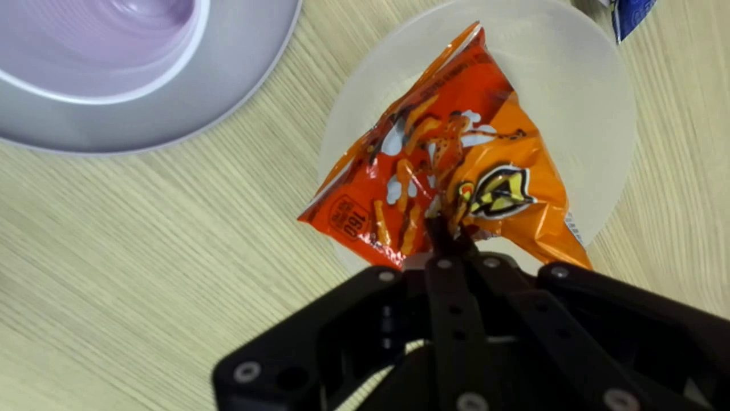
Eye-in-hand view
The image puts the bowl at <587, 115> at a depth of 28 cm.
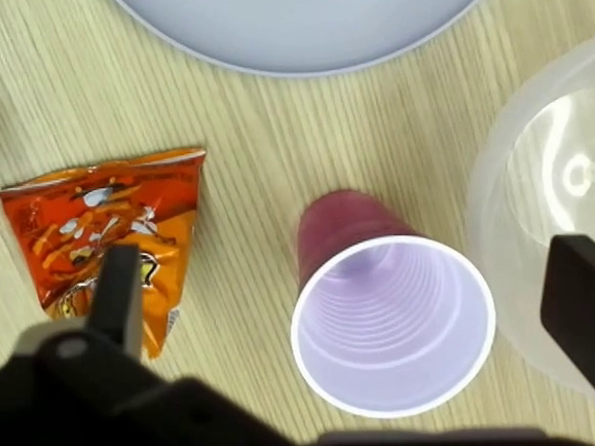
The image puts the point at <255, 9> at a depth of 40 cm.
